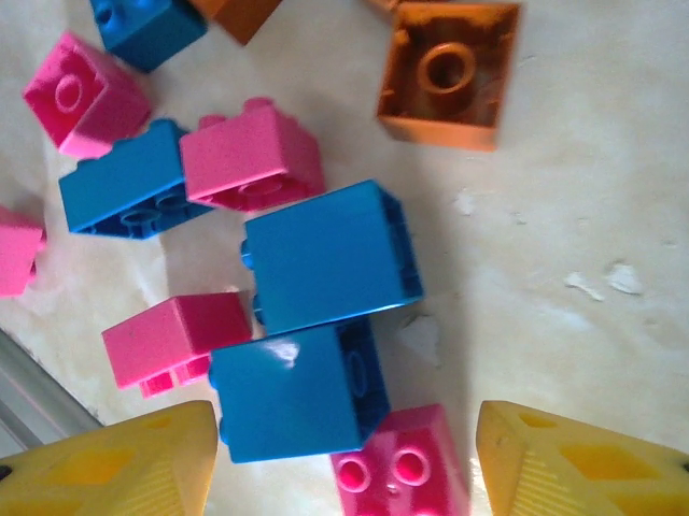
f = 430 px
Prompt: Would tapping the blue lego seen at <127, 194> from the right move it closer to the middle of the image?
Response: No.

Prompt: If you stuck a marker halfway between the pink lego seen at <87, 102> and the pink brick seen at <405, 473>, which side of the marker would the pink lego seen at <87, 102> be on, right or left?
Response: Left.

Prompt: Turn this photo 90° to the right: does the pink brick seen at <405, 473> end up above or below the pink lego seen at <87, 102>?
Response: Below.

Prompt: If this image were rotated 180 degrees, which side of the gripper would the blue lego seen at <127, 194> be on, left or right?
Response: Right.

